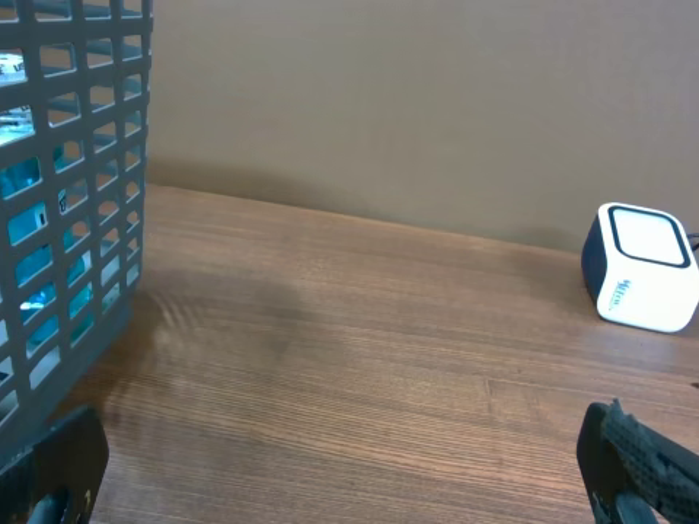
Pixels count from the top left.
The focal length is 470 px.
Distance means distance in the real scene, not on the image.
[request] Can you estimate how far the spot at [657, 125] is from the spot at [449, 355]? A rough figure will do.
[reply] Looks like 39 cm.
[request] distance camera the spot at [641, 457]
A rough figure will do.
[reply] The camera is 8 cm from the spot at [641, 457].
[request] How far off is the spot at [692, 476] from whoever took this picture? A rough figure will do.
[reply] 7 cm, roughly.
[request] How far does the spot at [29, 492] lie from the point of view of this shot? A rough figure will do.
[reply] Maybe 7 cm.
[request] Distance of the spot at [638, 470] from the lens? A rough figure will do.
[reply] 8 cm or so.
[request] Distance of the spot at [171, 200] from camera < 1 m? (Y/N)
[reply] Y
